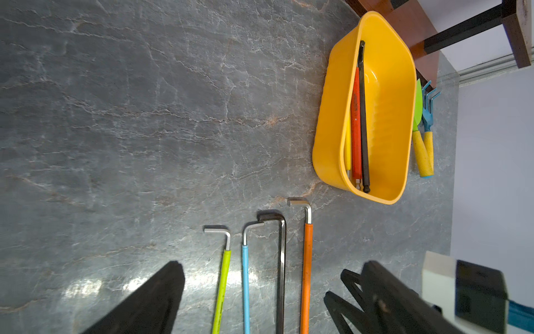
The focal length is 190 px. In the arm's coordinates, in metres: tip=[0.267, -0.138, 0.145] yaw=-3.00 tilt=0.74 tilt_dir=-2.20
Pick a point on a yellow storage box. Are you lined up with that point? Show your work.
Yellow storage box: at (388, 60)
Going straight down, the gripper lands at: (205, 218)
Gap right in the picture ≈ 0.295 m
Gap up in the picture ≈ 0.226 m
Picture right, in the arm's axes = (cos(yaw), sin(yaw)) = (cos(-3.00), sin(-3.00)) = (-0.990, -0.141)
Picture up, in the arm's axes = (-sin(yaw), cos(yaw)) = (0.141, -0.990)
Move = gap right * picture right + gap up * picture up = 0.295 * (-0.990, -0.141) + 0.226 * (0.141, -0.990) = (-0.260, -0.265) m
Target = tip + move = (0.267, -0.138) + (-0.260, -0.265) = (0.007, -0.403) m
Distance to move = sqrt((-0.260)^2 + (-0.265)^2) = 0.371 m
Lined up (within 0.02 m)? 0.371 >= 0.02, so no
